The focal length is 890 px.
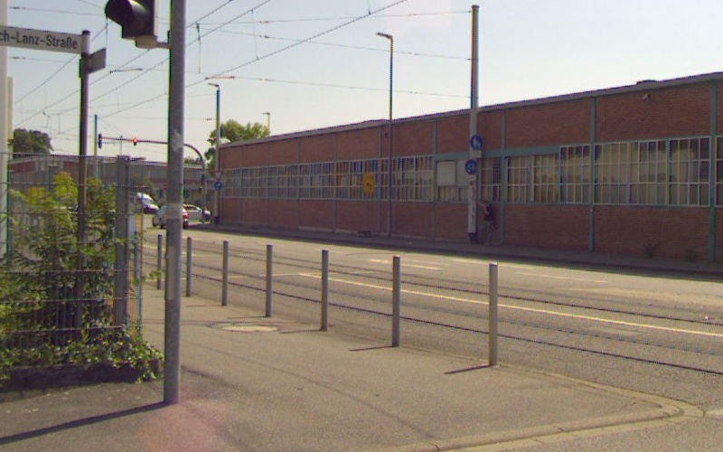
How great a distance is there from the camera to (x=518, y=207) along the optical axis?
110 feet

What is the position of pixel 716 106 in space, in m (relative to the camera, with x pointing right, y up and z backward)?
(10.14, 3.29, -25.57)

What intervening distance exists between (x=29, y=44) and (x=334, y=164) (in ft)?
134

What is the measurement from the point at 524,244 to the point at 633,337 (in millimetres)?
21646

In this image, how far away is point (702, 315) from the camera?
39.3 ft

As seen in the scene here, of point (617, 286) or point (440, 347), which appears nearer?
point (440, 347)

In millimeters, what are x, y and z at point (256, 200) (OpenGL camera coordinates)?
(-6863, 1627, -57883)

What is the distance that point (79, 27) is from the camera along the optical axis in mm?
6953

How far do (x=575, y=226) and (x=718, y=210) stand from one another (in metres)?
5.98

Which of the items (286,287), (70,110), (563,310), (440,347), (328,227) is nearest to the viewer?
(70,110)

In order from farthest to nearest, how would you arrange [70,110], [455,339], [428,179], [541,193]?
[428,179] → [541,193] → [455,339] → [70,110]

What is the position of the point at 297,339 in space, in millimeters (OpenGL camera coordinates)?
(-650, -1106, -9091)

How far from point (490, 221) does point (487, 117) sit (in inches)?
155

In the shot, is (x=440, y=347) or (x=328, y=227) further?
(x=328, y=227)

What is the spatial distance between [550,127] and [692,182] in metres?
6.55

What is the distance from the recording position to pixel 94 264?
745 cm

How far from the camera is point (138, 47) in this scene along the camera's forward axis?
601 centimetres

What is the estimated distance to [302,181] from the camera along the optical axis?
5140 cm

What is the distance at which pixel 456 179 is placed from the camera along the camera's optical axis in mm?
37356

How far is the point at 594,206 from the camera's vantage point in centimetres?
3009

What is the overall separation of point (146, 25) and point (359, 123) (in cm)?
3940

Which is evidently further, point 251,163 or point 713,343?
point 251,163

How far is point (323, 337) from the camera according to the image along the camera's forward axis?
928 centimetres
